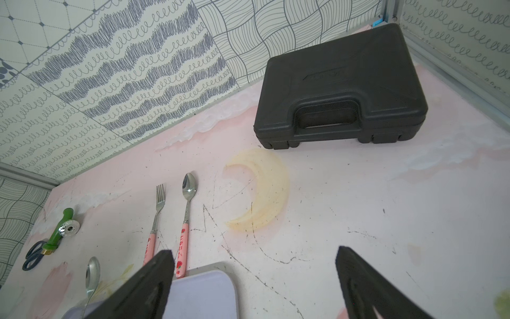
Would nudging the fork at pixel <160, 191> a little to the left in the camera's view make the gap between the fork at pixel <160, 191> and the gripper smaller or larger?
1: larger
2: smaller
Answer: 1
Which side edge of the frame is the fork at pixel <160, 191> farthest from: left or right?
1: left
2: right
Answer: 2
